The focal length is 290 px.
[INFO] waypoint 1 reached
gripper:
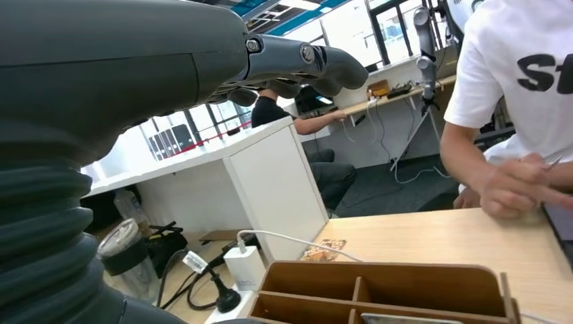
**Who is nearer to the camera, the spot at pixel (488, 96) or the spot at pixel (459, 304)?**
the spot at pixel (459, 304)

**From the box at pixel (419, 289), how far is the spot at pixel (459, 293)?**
2.7 centimetres

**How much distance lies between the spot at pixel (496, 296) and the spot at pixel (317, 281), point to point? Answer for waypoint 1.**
13.8 centimetres

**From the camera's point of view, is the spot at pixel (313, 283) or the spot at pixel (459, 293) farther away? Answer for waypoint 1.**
the spot at pixel (313, 283)

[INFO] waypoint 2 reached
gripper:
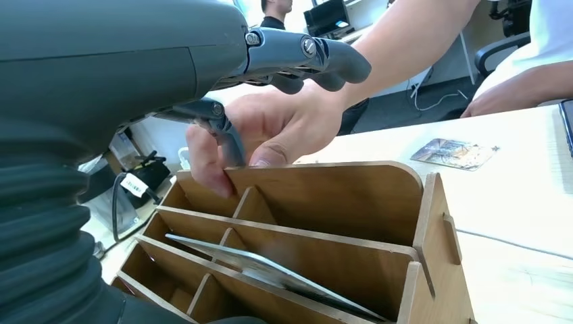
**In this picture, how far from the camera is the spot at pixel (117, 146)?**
90.8 centimetres

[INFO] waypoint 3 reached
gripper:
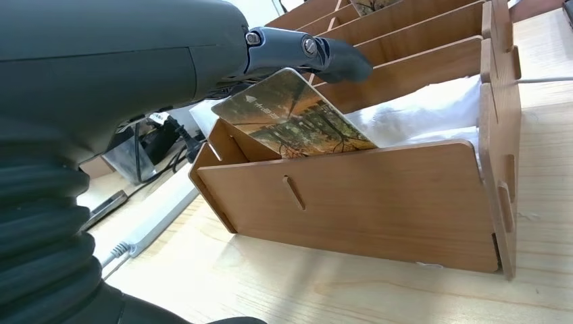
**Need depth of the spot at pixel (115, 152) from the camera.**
56.9 centimetres

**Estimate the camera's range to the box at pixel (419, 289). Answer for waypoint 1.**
22.4 centimetres

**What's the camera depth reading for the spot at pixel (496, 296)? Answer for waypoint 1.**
19.7 centimetres

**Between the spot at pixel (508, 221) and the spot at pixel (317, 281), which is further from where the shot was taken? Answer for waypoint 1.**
the spot at pixel (508, 221)

